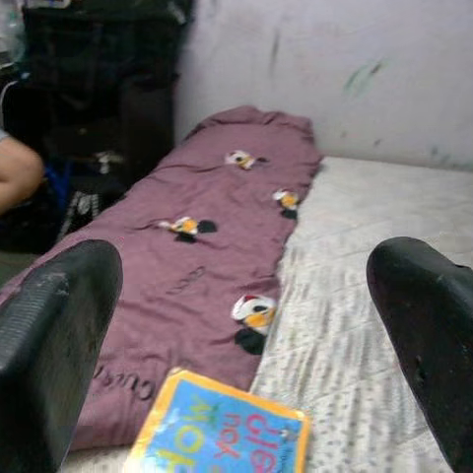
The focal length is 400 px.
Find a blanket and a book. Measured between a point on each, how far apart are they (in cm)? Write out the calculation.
Blanket: pixel (200, 226), depth ≈ 92.7 cm
Book: pixel (225, 439), depth ≈ 46.2 cm
Offset across the image ≈ 26.3 cm
Depth offset = 92.7 - 46.2 = 46.5 cm
Distance = sqrt(offset across the image^2 + depth offset^2) = sqrt(26.3^2 + 46.5^2) = 53.4 cm
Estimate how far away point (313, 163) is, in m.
1.256
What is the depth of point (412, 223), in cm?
98.8
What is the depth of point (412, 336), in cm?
8.2
